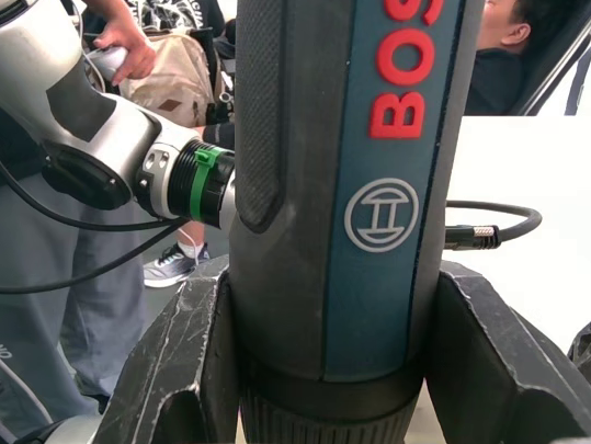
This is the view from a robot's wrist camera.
sensor-to-spot at (x=141, y=173) distance	11.4 inches
the spot at (x=88, y=261) observed depth	28.7 inches
the spot at (x=296, y=223) camera depth	2.4 inches
d_depth(the spot at (x=33, y=127), the spot at (x=480, y=315))	8.4 inches
the spot at (x=83, y=341) to the spot at (x=442, y=47) depth separation	31.5 inches
